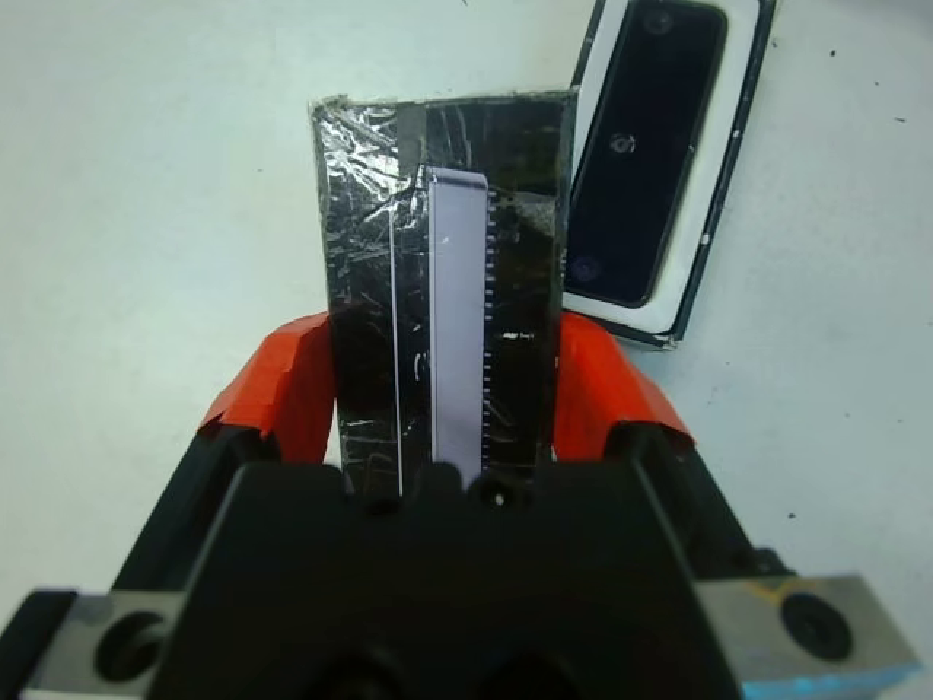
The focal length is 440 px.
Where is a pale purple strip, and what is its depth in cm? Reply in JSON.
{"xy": [459, 312], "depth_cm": 10.4}
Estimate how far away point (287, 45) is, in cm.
16.8
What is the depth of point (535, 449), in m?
0.111
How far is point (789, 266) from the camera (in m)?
0.157
